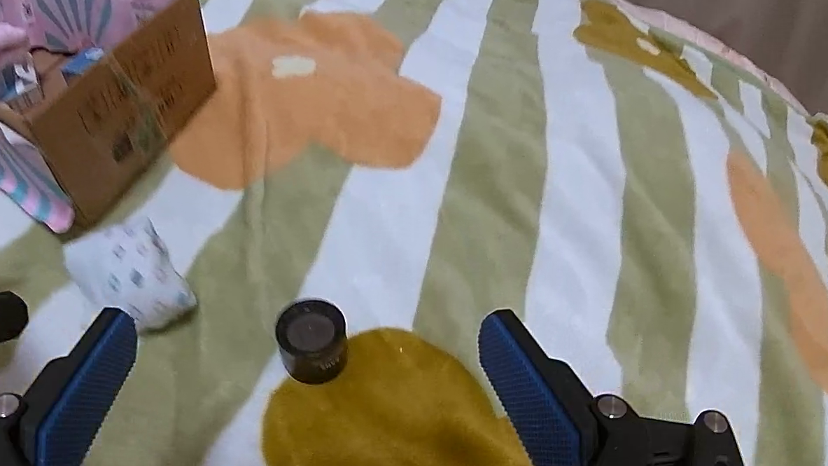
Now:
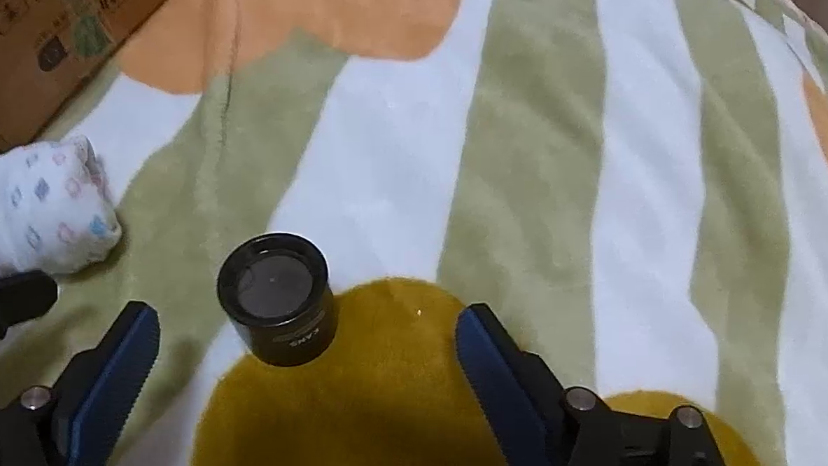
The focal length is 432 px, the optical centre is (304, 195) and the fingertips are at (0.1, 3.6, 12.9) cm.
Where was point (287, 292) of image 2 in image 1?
[319, 335]
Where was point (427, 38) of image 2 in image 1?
[411, 150]
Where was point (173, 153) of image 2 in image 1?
[227, 237]
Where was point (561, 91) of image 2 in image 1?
[509, 192]
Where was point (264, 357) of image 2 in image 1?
[300, 377]
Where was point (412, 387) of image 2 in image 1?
[397, 396]
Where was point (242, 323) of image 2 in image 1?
[290, 353]
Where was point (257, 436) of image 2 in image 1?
[302, 428]
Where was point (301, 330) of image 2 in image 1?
[328, 359]
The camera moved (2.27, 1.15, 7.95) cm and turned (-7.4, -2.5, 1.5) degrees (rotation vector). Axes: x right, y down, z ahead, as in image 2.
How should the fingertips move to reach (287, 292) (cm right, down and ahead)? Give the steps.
Same point in image 1: (319, 335)
Lens distortion: small
Without the rotation = (319, 335) rotated by (7.4, 2.5, -1.5) degrees = (340, 275)
Disparity in x = 340 - 287 = 53 px
Pixels from centre = 340 - 304 = 36 px
Depth = (focal length · move right - pixels from centre · move ahead) / disparity = (432 · 2.27 - 36 · 7.95) / 53 = (980.64 - 286.2) / 53 = 694.44 / 53 = 13.1 cm
Right of the camera = (x - centre x) · depth / focal length = (287 - 304) · 13.1 / 432 = -0.5 cm
Down from the camera = (y - centre y) · depth / focal length = (292 - 195) · 13.1 / 432 = 2.9 cm
Offset = (right, down, depth) - fingertips = (-0.5, 2.9, 13.1) - (0.1, 3.6, 12.9) = (-0.6, -0.7, 0.2) cm
Would closing now pinch that exact spot? yes
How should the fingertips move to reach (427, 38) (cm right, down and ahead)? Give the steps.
Same point in image 1: (411, 150)
Lens distortion: too large to triangulate
Estimated depth ≈ 21.8 cm
Right of the camera ≈ 6.7 cm
Down from the camera ≈ -8.6 cm
Offset = (right, down, depth) - fingertips = (6.7, -8.6, 21.8) - (0.1, 3.6, 12.9) = (6.6, -12.2, 8.9) cm
Would closing now pinch that exact spot? no
